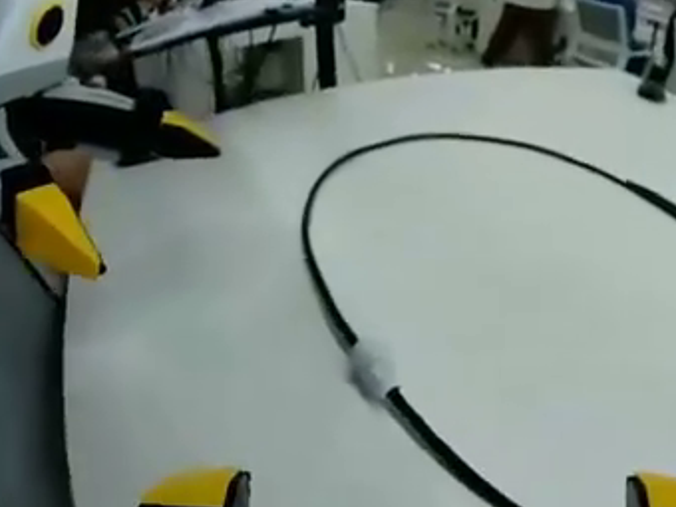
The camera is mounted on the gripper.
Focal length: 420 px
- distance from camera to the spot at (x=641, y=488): 2.8 inches
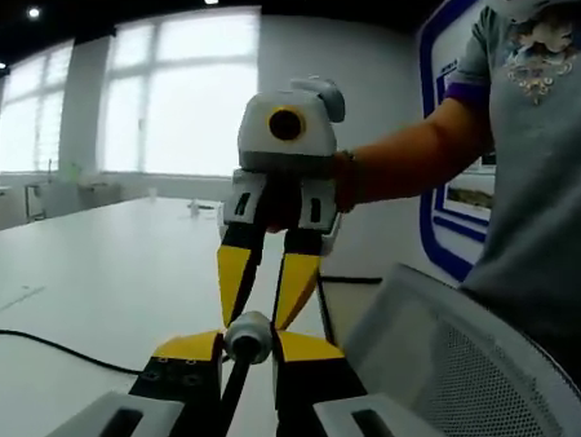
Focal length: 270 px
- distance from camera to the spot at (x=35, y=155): 95.7 inches
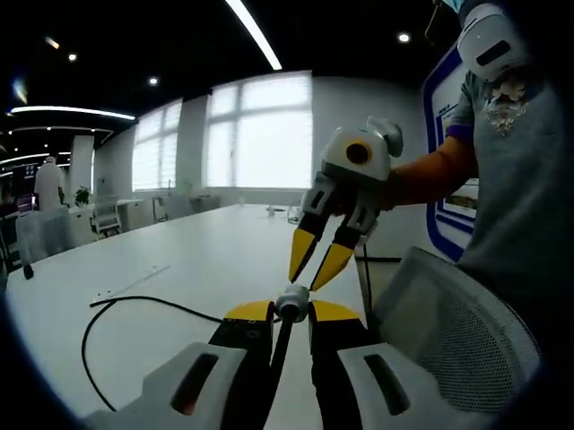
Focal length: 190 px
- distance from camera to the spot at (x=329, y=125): 89.9 inches
